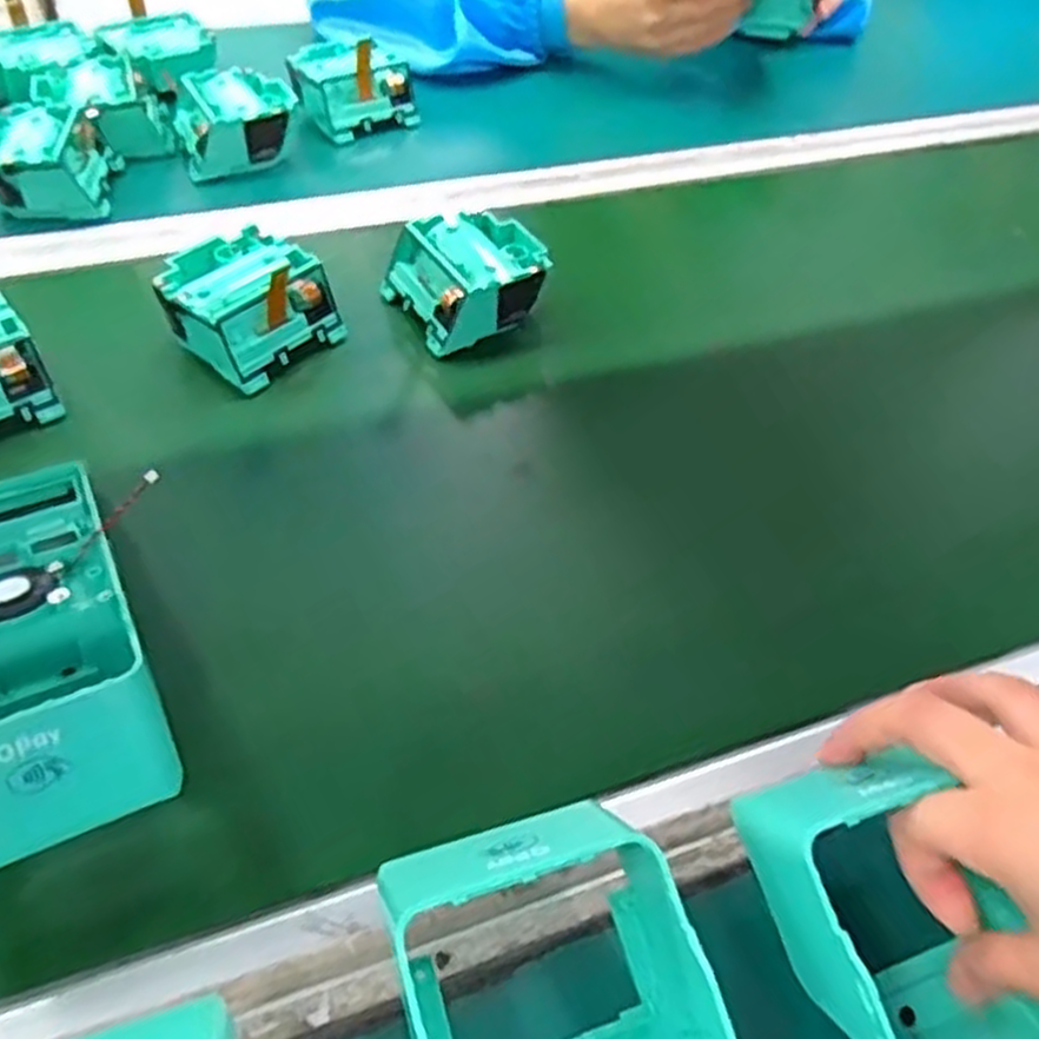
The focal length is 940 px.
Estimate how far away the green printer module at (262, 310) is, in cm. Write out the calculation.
Edge pixels: (179, 343), (324, 269)
Real size ≈ 8.9 cm
Size in the image = sqrt((324 - 179)^2 + (343 - 269)^2) = 163 px
Distance from the camera = focal length * real size / size in the image = 940 * 8.9 / 163 = 51.3 cm
